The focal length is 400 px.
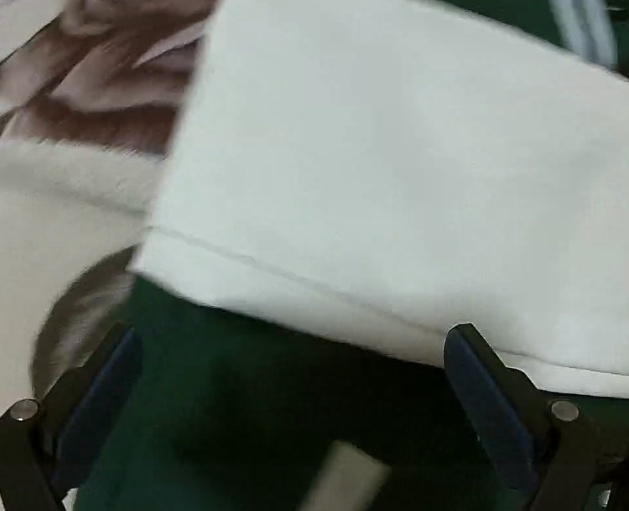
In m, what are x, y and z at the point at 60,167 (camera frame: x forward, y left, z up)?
(0.242, 0.184, 0.060)

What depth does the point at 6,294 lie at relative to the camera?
0.233 metres

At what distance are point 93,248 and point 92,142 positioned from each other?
0.263ft

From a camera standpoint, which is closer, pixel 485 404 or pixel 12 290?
pixel 485 404

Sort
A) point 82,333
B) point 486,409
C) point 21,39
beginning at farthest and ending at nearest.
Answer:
point 21,39
point 82,333
point 486,409

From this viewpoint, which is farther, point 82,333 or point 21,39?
point 21,39

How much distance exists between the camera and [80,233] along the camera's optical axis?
23.2 cm

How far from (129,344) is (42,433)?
4.5 centimetres

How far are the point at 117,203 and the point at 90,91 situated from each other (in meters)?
0.112

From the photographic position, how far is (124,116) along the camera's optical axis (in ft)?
0.809

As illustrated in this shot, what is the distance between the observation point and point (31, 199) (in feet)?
0.803

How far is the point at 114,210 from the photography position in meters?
0.230

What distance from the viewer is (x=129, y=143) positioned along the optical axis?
9.46 inches

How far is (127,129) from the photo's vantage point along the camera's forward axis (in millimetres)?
243

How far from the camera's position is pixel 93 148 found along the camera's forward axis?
0.241m

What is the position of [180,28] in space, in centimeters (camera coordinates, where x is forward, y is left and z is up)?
(26.1, 10.4, 17.5)

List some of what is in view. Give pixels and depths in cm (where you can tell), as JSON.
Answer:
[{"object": "cream sleeve", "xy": [425, 176]}, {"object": "varsity jacket", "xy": [261, 430]}, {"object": "bedspread", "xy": [80, 65], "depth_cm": 27.0}]

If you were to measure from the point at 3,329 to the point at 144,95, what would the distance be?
207mm
